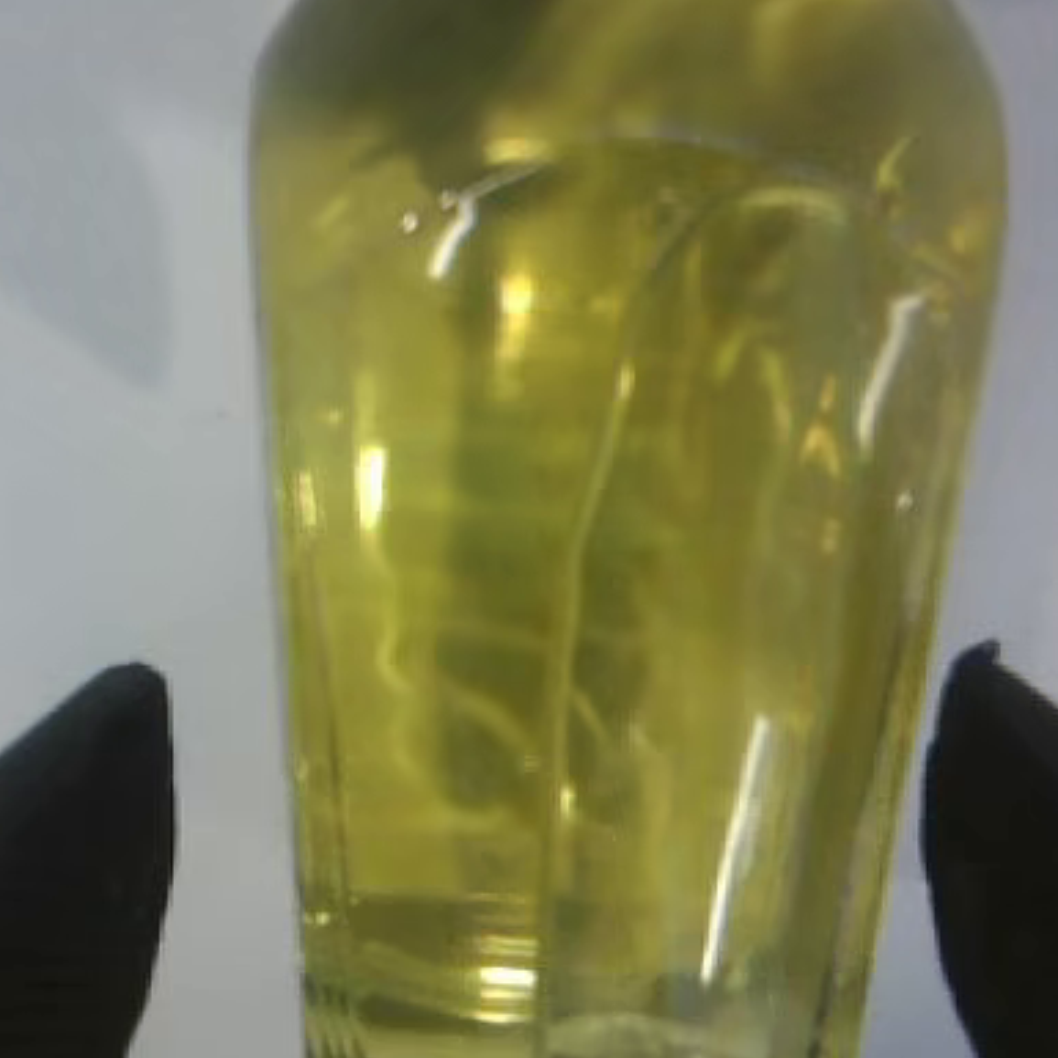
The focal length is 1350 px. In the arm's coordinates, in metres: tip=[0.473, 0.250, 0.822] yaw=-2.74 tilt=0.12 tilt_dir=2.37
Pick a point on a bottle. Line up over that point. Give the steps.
Bottle: at (630, 182)
Where the gripper would land: (527, 452)
Gap right in the picture ≈ 0.010 m
Gap up in the picture ≈ 0.037 m
Picture right, in the arm's axes = (cos(yaw), sin(yaw)) = (cos(-2.74), sin(-2.74)) = (-0.920, -0.391)
Picture up, in the arm's axes = (-sin(yaw), cos(yaw)) = (0.391, -0.920)
Move = gap right × picture right + gap up × picture up = 0.010 × (-0.920, -0.391) + 0.037 × (0.391, -0.920) = (0.005, -0.038) m
New position = tip + move = (0.473, 0.250) + (0.005, -0.038) = (0.478, 0.212) m
Length of the move = √(0.005² + (-0.038)²) = 0.038 m
Lined up before moving (within 0.02 m)? 0.038 ≥ 0.02, so no
